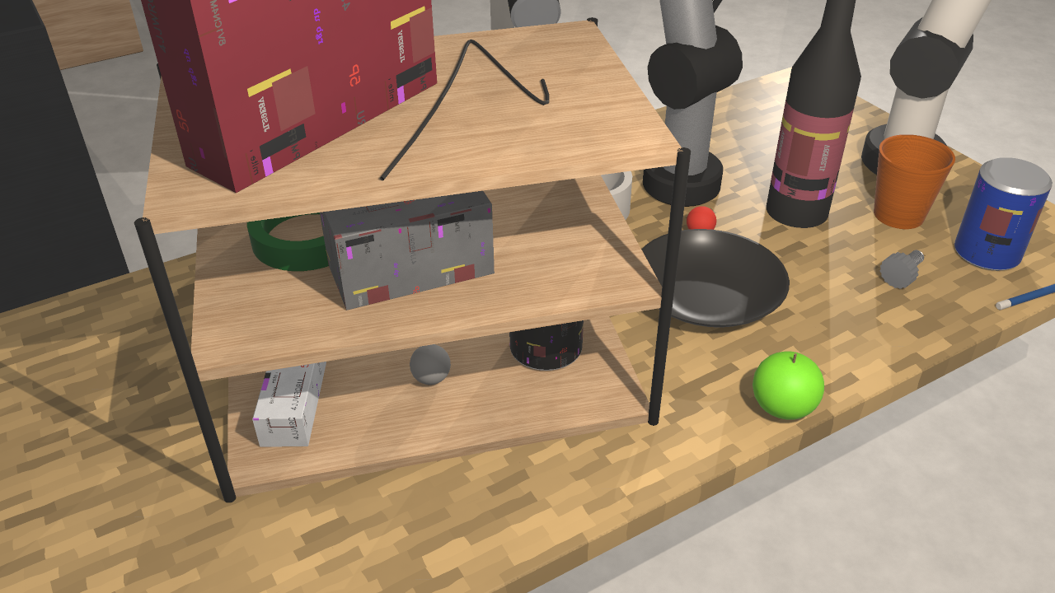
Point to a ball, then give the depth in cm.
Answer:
(429, 364), 91.5 cm

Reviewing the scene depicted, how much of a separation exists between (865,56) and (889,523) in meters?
1.799

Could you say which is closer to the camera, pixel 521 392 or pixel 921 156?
pixel 521 392

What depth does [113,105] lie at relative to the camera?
2.720 m

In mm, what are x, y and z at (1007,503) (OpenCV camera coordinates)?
(812, 351, 1621)

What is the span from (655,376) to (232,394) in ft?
1.340

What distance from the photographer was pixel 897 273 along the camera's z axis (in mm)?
1059

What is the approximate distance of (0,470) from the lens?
0.875m

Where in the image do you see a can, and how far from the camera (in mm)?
(1002,213), 1045 mm

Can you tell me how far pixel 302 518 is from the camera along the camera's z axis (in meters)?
0.832

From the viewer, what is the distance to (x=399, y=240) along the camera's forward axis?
78.3 centimetres

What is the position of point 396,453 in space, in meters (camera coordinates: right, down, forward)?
(-0.119, 0.143, 0.873)

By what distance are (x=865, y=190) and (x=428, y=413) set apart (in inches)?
25.98

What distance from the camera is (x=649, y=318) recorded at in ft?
3.392

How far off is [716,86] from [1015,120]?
1896mm

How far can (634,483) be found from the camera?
0.859m

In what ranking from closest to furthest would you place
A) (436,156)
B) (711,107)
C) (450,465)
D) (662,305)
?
(436,156)
(662,305)
(450,465)
(711,107)

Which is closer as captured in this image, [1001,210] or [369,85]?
[369,85]

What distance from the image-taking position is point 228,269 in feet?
2.791
